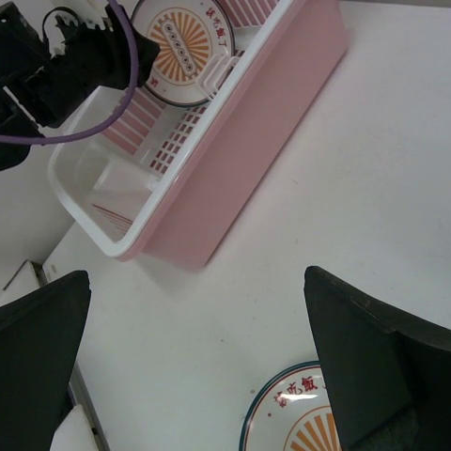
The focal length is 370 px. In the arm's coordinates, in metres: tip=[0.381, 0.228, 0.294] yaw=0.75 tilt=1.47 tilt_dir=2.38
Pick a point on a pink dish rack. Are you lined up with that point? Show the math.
Pink dish rack: at (158, 187)
Going straight down, the gripper lands at: (371, 380)
Offset right in the picture ≈ -0.131 m
Offset up in the picture ≈ 0.182 m
Picture right, in the arm's axes = (cos(yaw), sin(yaw)) = (cos(0.75), sin(0.75)) = (0.732, 0.682)
Picture up, in the arm's axes = (-sin(yaw), cos(yaw)) = (-0.682, 0.732)
Move = offset right × picture right + offset up × picture up = -0.131 × (0.732, 0.682) + 0.182 × (-0.682, 0.732) = (-0.220, 0.044) m
Target = tip + move = (0.381, 0.228) + (-0.220, 0.044) = (0.161, 0.272) m
Length of the move = √((-0.220)² + 0.044²) = 0.224 m
Lined up (within 0.02 m)? 0.224 ≥ 0.02, so no
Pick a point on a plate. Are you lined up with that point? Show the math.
Plate: at (289, 415)
Going straight down, the gripper lands at: (371, 380)
Offset right in the picture ≈ -0.082 m
Offset up in the picture ≈ -0.022 m
Picture right, in the arm's axes = (cos(yaw), sin(yaw)) = (cos(0.75), sin(0.75)) = (0.732, 0.682)
Picture up, in the arm's axes = (-sin(yaw), cos(yaw)) = (-0.682, 0.732)
Move = offset right × picture right + offset up × picture up = -0.082 × (0.732, 0.682) + (-0.022) × (-0.682, 0.732) = (-0.045, -0.072) m
Target = tip + move = (0.381, 0.228) + (-0.045, -0.072) = (0.336, 0.156) m
Length of the move = √((-0.045)² + (-0.072)²) = 0.085 m
Lined up (within 0.02 m)? 0.085 ≥ 0.02, so no
